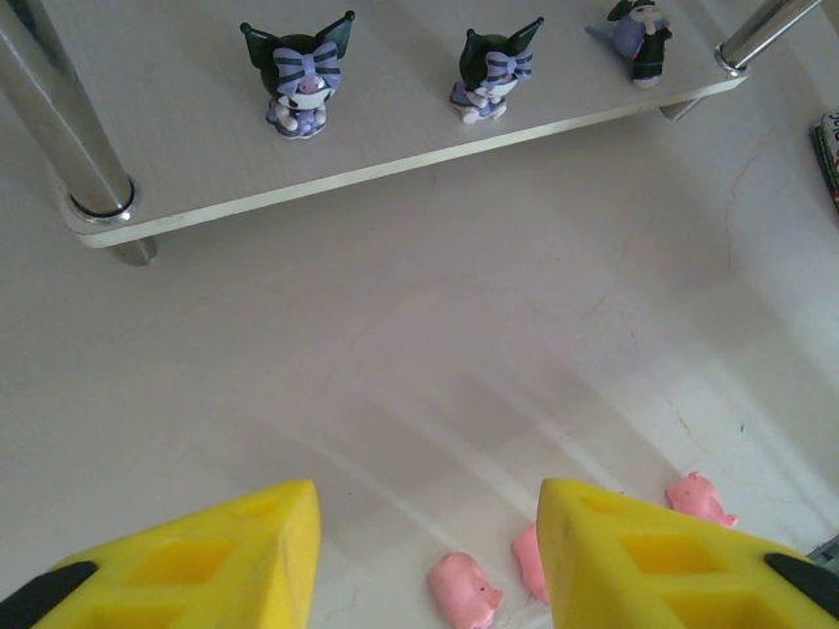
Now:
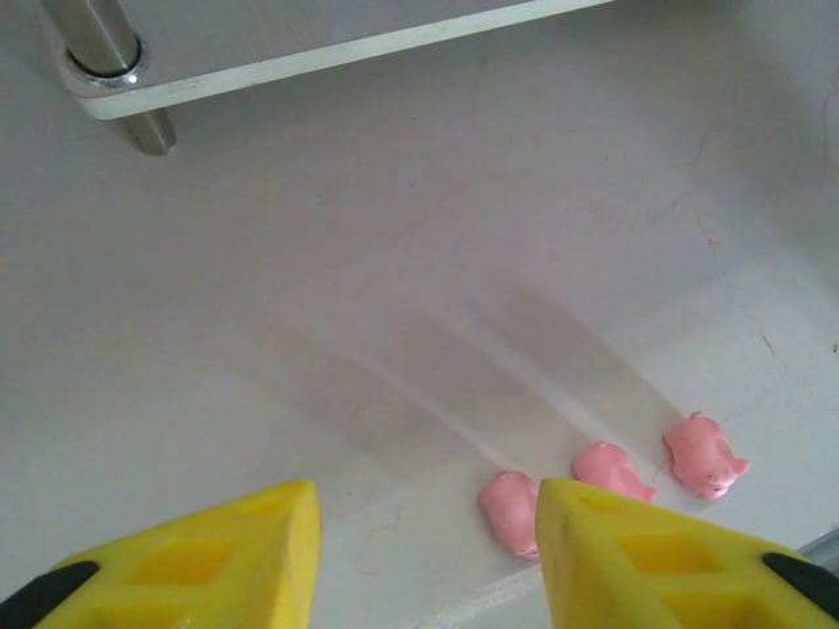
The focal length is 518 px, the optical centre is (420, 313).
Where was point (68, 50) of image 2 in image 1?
[70, 194]
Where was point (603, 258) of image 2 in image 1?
[539, 352]
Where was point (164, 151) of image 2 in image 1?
[146, 262]
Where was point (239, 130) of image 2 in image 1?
[215, 242]
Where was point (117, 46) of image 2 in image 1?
[114, 192]
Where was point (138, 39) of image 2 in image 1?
[132, 184]
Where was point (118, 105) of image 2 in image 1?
[111, 237]
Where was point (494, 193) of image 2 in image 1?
[443, 295]
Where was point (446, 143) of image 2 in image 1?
[400, 251]
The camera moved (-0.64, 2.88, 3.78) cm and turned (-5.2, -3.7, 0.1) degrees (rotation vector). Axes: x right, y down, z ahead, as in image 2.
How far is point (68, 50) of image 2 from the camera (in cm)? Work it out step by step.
In image 1: (70, 194)
Lens distortion: small
Corrected for the turn = (70, 194) rotated by (5.2, 3.7, -0.1) degrees = (109, 150)
Parallax in y = 150 - 50 = 100 px
Pixels from centre = 150 - 313 = -163 px
Depth = (focal length * move down - pixels from centre * move ahead) / parallax = (518 * 2.88 - (-163) * 3.78) / 100 = (1491.84 - (-616.14)) / 100 = 2107.98 / 100 = 21.1 cm
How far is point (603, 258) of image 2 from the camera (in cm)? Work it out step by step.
In image 1: (539, 352)
Lens distortion: small
Corrected for the turn = (539, 352) rotated by (5.2, 3.7, -0.1) degrees = (574, 305)
Parallax in y = 305 - 258 = 47 px
Pixels from centre = 305 - 313 = -8 px
Depth = (focal length * move down - pixels from centre * move ahead) / parallax = (518 * 2.88 - (-8) * 3.78) / 47 = (1491.84 - (-30.24)) / 47 = 1522.08 / 47 = 32.4 cm
